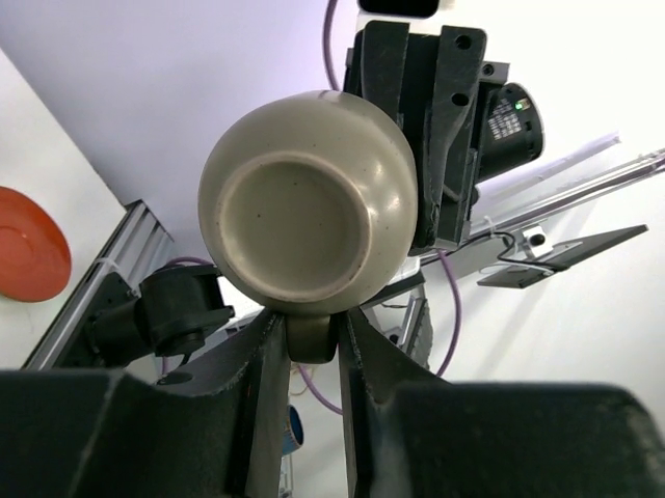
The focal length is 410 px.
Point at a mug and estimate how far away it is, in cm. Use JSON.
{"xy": [308, 191], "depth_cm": 9.5}
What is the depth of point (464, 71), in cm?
17.4
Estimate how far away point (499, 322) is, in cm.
106.2
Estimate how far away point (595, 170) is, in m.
0.804
